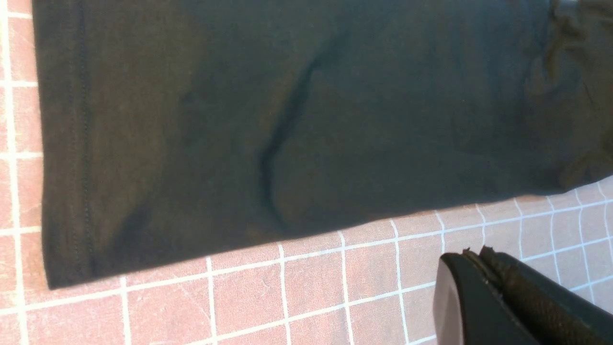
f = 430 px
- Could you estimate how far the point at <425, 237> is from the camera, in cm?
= 35.3
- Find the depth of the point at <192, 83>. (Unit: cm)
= 28.2
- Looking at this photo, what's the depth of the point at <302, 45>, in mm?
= 326
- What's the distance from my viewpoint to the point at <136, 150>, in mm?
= 258
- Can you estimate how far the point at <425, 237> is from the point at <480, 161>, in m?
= 0.099
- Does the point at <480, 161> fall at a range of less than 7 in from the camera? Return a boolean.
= false
